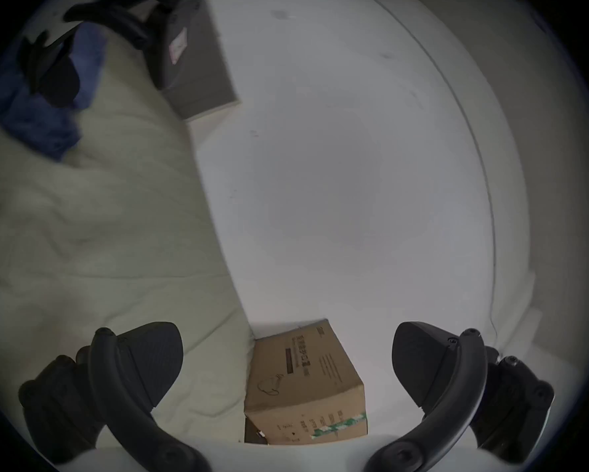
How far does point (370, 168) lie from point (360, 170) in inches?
2.93

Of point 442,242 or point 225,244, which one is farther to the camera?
point 442,242

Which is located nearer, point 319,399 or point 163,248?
point 163,248

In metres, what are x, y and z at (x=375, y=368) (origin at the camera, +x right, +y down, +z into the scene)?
(0.638, 1.015, 1.138)

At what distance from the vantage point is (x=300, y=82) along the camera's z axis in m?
1.023

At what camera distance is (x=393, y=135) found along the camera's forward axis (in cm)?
110.9

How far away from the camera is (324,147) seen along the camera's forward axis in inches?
42.13

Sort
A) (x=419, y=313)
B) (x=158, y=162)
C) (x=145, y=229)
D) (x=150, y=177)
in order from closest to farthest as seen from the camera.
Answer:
(x=145, y=229) < (x=150, y=177) < (x=158, y=162) < (x=419, y=313)

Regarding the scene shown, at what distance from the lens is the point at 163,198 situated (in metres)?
0.472

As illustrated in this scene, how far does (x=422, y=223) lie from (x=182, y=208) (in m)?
1.437

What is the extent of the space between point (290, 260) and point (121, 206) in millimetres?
901

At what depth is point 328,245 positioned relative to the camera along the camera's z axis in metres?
1.107

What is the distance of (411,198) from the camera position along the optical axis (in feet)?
3.744

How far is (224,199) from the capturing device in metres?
1.031

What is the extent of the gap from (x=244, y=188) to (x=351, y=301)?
37.75 inches

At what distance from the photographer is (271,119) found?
1.026 meters

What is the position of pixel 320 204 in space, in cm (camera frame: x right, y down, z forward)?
(15.3, -18.6, 108.9)

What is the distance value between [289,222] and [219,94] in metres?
0.864

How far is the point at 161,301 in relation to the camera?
35.4cm

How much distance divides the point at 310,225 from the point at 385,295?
2.310 feet

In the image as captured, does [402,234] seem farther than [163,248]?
Yes

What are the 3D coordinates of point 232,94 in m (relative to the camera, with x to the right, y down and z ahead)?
(-0.354, -0.832, 0.861)

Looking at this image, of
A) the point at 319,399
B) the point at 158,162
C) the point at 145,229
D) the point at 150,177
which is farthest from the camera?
the point at 319,399
